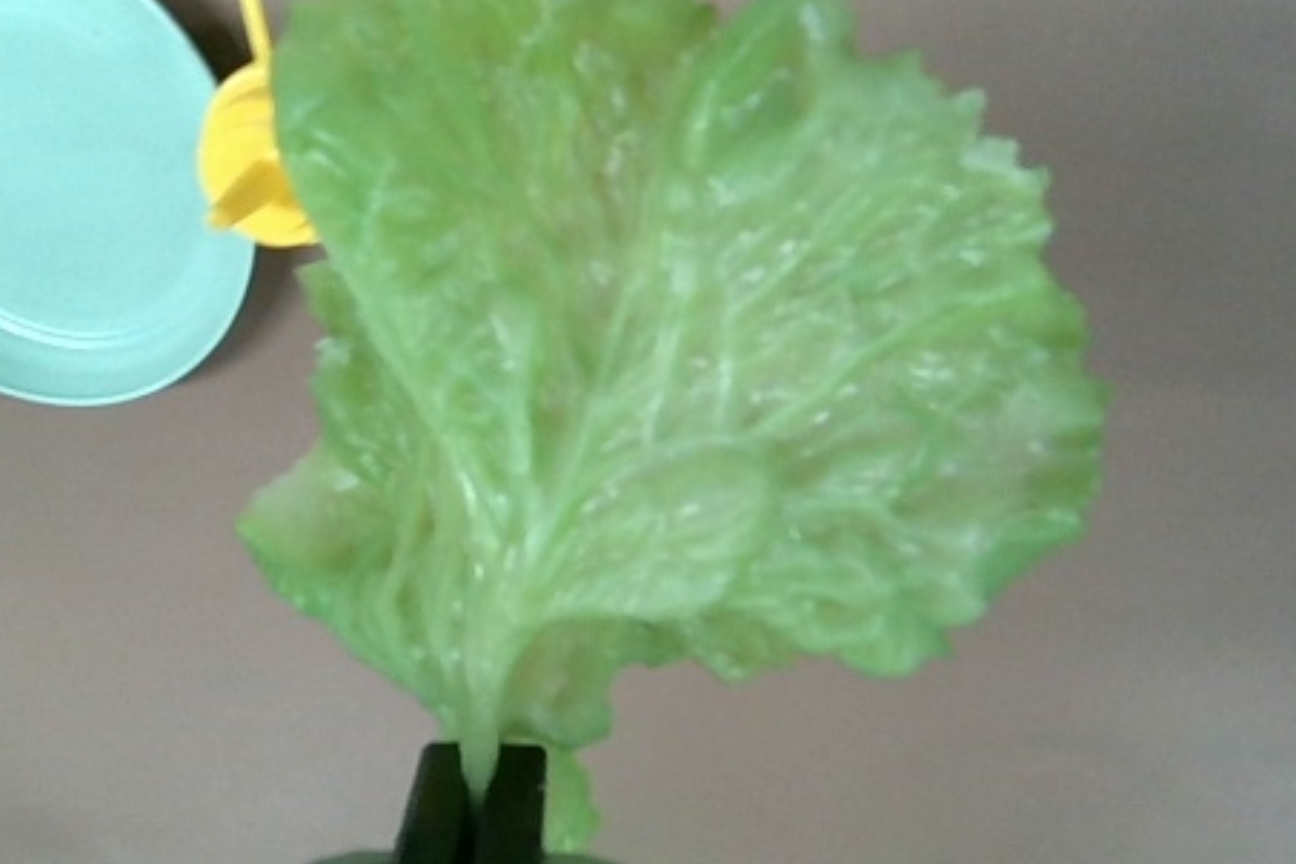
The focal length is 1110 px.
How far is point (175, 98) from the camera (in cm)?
41.2
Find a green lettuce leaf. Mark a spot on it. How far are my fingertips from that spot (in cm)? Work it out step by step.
Where the fingertips would meet: pixel (489, 814), depth ≈ 16.4 cm
Green lettuce leaf: pixel (705, 376), depth ≈ 13.4 cm
Forward = object depth − fingertip depth = 13.4 − 16.4 = -3.0 cm
Right of the fingertips ≈ 2.8 cm
Down from the fingertips ≈ -6.4 cm
Straight-line distance = √(forward² + right² + down²) = √((-3.0)² + 2.8² + (-6.4)²) = 7.6 cm
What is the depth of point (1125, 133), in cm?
37.9
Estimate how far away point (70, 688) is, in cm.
59.9
